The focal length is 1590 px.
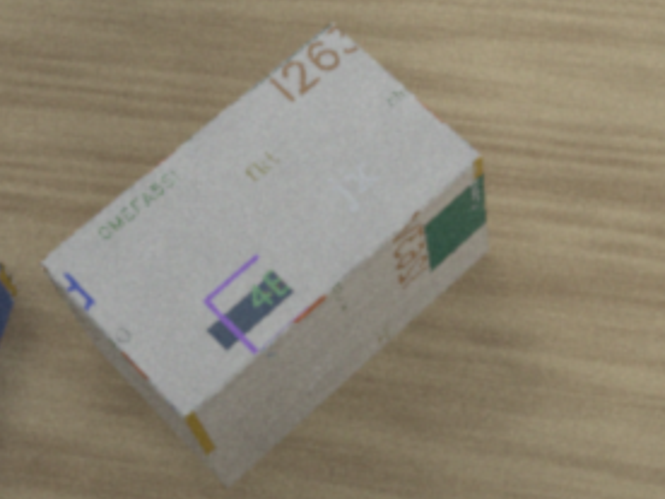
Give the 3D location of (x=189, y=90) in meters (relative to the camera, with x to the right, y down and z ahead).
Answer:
(-0.050, -0.056, 0.565)

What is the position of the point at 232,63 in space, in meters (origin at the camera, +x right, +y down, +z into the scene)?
(-0.035, -0.066, 0.568)

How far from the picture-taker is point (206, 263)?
1.510 feet

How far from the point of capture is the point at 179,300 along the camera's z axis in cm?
45.6

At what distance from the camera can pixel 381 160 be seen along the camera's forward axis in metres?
0.47

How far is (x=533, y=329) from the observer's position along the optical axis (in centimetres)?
51.4

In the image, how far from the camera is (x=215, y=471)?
0.49 m

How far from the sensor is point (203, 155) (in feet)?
1.56

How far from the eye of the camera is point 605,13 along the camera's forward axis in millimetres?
559

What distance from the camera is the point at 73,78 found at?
1.878 ft

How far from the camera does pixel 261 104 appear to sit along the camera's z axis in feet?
1.57
